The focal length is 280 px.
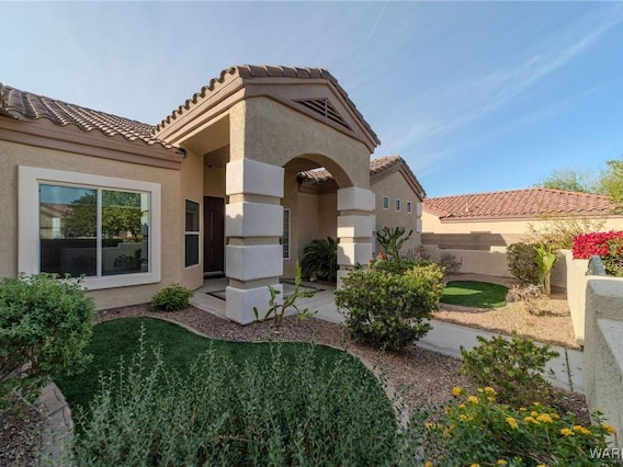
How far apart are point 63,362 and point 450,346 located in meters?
6.15

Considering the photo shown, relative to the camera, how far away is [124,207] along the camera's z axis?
7194 millimetres

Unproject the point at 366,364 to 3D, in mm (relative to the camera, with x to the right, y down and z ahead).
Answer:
(931, 2231, 4741)

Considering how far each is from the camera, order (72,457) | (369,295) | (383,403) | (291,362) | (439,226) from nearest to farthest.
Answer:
1. (72,457)
2. (383,403)
3. (291,362)
4. (369,295)
5. (439,226)

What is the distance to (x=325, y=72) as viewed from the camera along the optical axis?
26.9ft

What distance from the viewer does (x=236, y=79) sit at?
633 cm

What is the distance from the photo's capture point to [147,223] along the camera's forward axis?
7586 mm

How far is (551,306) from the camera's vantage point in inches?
349

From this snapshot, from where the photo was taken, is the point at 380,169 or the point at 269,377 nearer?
the point at 269,377

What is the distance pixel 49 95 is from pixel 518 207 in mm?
27362

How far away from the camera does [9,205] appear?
553 centimetres

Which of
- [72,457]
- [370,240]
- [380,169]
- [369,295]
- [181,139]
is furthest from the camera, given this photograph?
[380,169]

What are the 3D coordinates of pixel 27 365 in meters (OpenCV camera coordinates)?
(-3.48, 1.62, 3.23)

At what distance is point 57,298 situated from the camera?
112 inches

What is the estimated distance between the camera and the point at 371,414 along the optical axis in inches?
83.1

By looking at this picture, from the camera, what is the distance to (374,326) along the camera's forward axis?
5.02m

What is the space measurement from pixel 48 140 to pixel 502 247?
64.2ft

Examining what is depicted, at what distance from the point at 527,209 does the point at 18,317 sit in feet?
83.8

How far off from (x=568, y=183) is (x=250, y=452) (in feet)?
175

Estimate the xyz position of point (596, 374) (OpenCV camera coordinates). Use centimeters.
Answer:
(302, 150, 307)

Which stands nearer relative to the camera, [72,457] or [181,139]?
[72,457]

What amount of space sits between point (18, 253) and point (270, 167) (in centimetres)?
576

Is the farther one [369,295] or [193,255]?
[193,255]
